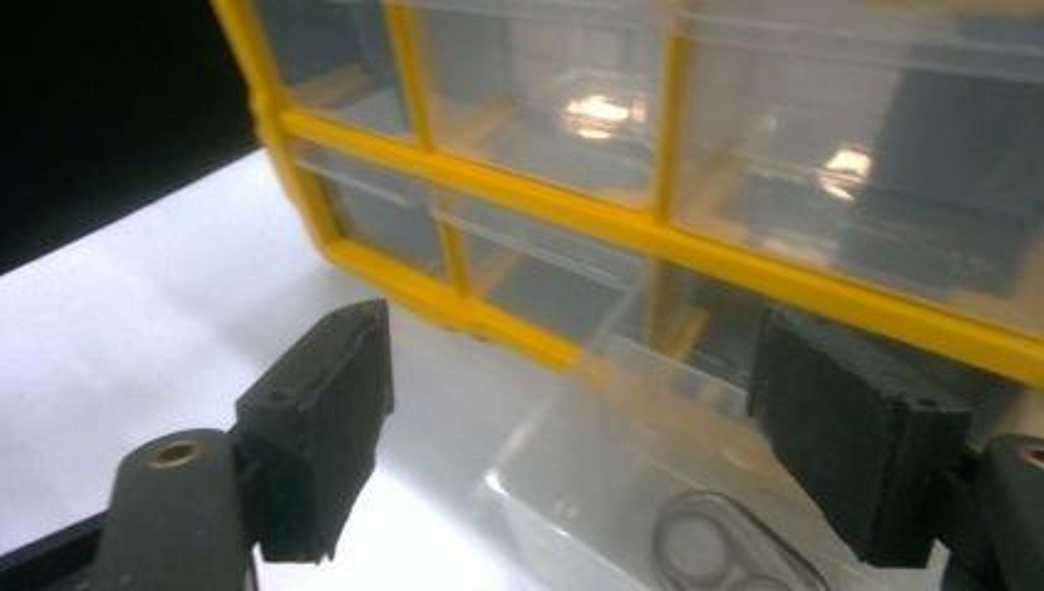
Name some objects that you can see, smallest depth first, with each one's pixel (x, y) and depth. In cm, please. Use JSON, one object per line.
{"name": "clear plastic drawer", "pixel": [897, 146], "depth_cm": 13.8}
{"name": "clear plastic drawer", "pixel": [565, 92], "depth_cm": 19.7}
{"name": "yellow drawer organizer", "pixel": [505, 171], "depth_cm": 23.8}
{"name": "clear plastic drawer", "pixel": [565, 284], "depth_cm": 26.5}
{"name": "clear plastic drawer", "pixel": [336, 60], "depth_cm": 26.7}
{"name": "clear plastic drawer", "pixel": [385, 210], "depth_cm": 32.5}

